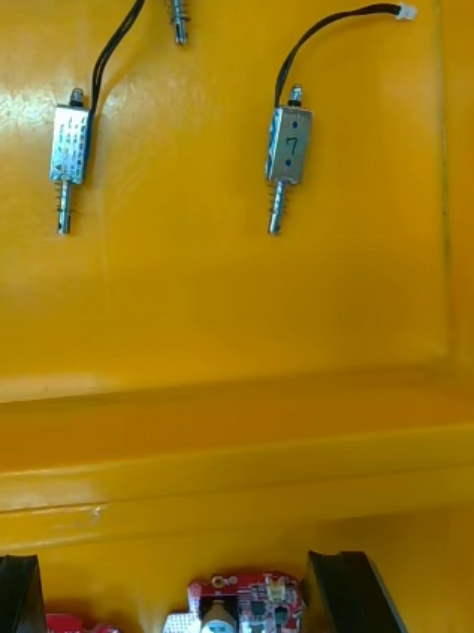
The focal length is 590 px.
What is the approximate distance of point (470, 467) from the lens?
21.5 cm

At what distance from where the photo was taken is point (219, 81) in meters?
0.243

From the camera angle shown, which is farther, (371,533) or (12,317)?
(371,533)

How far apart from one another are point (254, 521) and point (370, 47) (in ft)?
0.643

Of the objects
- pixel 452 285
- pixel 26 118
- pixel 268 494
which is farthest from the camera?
pixel 452 285

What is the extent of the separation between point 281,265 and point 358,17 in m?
0.109

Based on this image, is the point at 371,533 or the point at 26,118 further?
the point at 371,533

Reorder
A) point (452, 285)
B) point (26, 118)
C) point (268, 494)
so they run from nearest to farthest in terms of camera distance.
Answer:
point (268, 494)
point (26, 118)
point (452, 285)

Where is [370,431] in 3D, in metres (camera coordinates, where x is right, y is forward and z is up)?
(0.046, 0.213, -0.040)

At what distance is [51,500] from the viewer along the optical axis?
19.8cm

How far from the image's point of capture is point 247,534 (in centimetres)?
27.7

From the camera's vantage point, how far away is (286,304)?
0.864 ft

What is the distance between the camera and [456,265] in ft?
0.867

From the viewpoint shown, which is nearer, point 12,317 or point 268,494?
point 268,494

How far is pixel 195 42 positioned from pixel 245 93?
0.097ft

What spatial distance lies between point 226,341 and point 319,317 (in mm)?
43

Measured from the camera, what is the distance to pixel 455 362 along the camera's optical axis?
0.271 metres

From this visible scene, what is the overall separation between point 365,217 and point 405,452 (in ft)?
0.338

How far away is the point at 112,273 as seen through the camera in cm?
25.1

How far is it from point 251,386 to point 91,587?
0.121 m

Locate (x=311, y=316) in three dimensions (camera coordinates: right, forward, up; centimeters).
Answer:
(3.3, 26.6, 0.0)

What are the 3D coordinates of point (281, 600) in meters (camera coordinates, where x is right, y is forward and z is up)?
(0.020, 0.274, -0.129)

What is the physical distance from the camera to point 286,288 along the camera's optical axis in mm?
262
